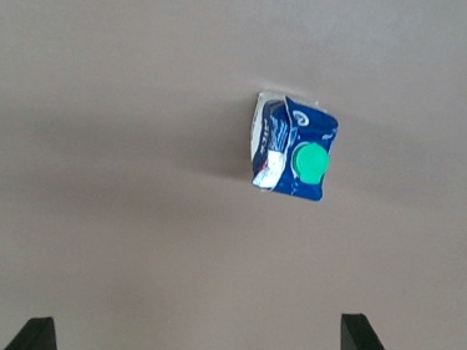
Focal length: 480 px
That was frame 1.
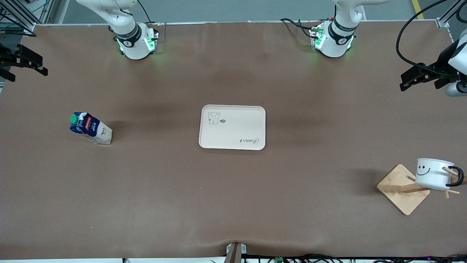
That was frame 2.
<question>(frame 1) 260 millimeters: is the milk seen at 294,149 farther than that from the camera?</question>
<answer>Yes</answer>
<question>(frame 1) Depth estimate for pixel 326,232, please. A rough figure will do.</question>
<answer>644 millimeters</answer>
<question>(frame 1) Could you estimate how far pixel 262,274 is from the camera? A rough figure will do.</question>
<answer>660 millimeters</answer>
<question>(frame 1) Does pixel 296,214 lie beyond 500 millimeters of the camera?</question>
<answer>Yes</answer>
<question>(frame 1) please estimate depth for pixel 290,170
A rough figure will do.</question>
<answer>424 millimeters</answer>
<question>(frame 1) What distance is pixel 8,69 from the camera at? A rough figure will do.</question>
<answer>607 millimeters</answer>
